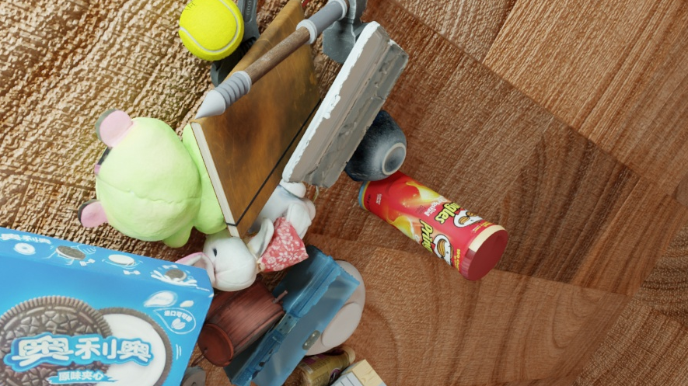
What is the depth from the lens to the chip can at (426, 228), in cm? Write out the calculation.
Edge pixels: (361, 187), (499, 261)
Real size across the line of sight ≈ 23.1 cm
Apparent size = √((499 − 361)² + (261 − 187)²) = 157 px
Focal length ≈ 710 px
Depth = focal length × real size / apparent size = 710 × 23.1 / 157 = 104.5 cm
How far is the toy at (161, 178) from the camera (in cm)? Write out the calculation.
Edge pixels: (91, 199), (225, 229)
Real size across the line of sight ≈ 15.0 cm
Apparent size = √((225 − 91)² + (229 − 199)²) = 137 px
Depth = focal length × real size / apparent size = 710 × 15.0 / 137 = 77.7 cm
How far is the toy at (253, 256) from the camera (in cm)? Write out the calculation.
Edge pixels: (177, 263), (296, 228)
Real size across the line of sight ≈ 15.3 cm
Apparent size = √((296 − 177)² + (263 − 228)²) = 124 px
Depth = focal length × real size / apparent size = 710 × 15.3 / 124 = 87.6 cm
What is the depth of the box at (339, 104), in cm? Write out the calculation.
Edge pixels: (382, 27), (294, 182)
Real size across the line of sight ≈ 21.9 cm
Apparent size = √((382 − 294)² + (182 − 27)²) = 178 px
Depth = focal length × real size / apparent size = 710 × 21.9 / 178 = 87.4 cm
